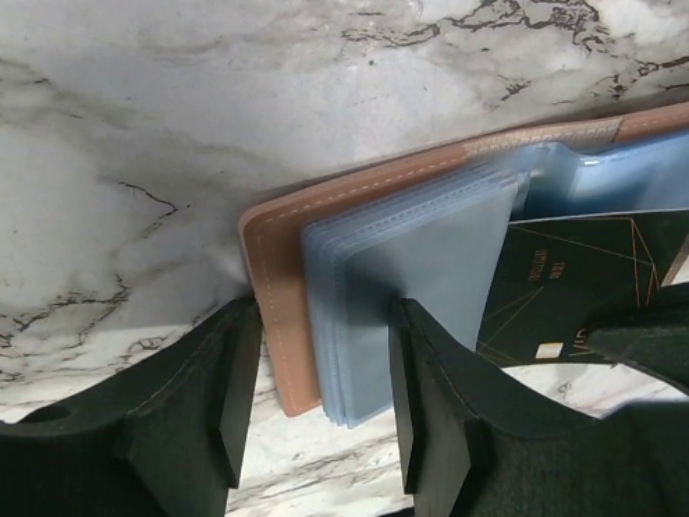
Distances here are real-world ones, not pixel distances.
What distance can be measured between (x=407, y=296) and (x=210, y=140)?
6.8cm

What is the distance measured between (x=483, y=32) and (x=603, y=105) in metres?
0.051

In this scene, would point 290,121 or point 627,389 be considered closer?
point 290,121

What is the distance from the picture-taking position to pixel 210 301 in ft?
0.474

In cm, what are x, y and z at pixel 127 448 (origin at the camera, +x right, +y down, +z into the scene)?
(-2.6, 2.3, 6.6)

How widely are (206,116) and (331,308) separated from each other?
0.189ft

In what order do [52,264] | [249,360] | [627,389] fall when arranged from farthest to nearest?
[627,389]
[249,360]
[52,264]

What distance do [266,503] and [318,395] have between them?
0.106 meters

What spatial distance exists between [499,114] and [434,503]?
0.089 meters

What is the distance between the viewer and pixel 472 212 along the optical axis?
0.138m

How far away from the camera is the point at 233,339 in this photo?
0.125 meters

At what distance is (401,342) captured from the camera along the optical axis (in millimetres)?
127

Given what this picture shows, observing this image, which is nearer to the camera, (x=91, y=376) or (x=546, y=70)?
(x=546, y=70)

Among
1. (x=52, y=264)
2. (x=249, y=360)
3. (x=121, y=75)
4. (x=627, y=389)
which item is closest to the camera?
(x=121, y=75)

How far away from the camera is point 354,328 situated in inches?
5.80

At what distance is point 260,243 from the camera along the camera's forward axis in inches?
5.08

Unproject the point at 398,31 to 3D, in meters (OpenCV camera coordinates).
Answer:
(0.011, -0.045, 0.106)

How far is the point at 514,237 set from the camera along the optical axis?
0.151 m

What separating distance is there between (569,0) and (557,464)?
0.348 feet

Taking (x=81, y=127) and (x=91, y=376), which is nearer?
(x=81, y=127)

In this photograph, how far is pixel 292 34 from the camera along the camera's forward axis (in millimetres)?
99

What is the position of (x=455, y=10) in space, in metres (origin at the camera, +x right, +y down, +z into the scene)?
(0.022, -0.050, 0.108)

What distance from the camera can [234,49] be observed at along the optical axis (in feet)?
0.319
